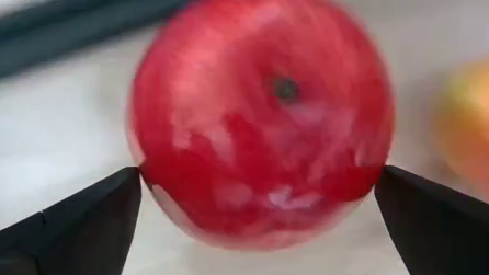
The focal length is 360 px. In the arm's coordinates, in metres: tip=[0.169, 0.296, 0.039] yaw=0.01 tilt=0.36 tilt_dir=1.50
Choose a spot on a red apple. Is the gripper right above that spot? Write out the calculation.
Red apple: pixel (261, 113)
Going straight down, the gripper lands at: (258, 183)
Gap right in the picture ≈ -0.002 m
Gap up in the picture ≈ 0.021 m
Picture right, in the arm's axes = (cos(yaw), sin(yaw)) = (cos(0.01), sin(0.01)) = (1.000, 0.010)
Picture up, in the arm's axes = (-sin(yaw), cos(yaw)) = (-0.010, 1.000)
Move = gap right · picture right + gap up · picture up = -0.002 · (1.000, 0.010) + 0.021 · (-0.010, 1.000) = (-0.002, 0.021) m
Target = tip + move = (0.169, 0.296) + (-0.002, 0.021) = (0.167, 0.317) m
Distance to move = √((-0.002)² + 0.021²) = 0.021 m
Lined up (within 0.02 m)? 0.021 ≥ 0.02, so no
